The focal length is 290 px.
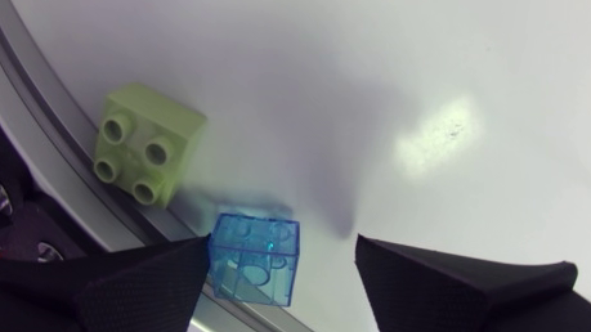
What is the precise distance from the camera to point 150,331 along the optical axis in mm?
61

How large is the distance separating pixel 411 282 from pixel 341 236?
51 mm

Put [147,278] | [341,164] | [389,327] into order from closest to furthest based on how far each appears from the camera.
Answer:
[147,278] < [389,327] < [341,164]

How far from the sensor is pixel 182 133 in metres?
0.081

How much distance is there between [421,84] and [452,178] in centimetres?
4.2

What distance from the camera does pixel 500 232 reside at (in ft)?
0.393

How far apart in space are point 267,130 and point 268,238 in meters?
0.038

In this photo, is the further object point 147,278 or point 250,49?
point 250,49

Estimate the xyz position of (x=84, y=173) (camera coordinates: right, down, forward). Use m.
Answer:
(-0.075, 0.002, 0.085)

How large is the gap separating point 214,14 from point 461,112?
91 mm

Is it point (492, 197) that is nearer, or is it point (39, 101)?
point (39, 101)

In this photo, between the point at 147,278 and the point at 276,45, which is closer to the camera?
the point at 147,278

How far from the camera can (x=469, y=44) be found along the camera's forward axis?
8.2cm

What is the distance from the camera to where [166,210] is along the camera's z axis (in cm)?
11.2

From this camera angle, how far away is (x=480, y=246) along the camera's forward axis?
0.405 ft

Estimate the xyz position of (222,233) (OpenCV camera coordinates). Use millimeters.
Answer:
(-26, 24, 102)

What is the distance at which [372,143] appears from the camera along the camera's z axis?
10.0 centimetres

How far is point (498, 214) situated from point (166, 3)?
0.163m

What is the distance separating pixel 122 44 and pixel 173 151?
4.6 centimetres

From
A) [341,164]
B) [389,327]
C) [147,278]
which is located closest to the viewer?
[147,278]

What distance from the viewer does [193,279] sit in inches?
3.55

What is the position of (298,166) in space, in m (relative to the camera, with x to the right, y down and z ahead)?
(0.001, 0.000, 0.105)

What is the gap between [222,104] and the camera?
0.310 ft
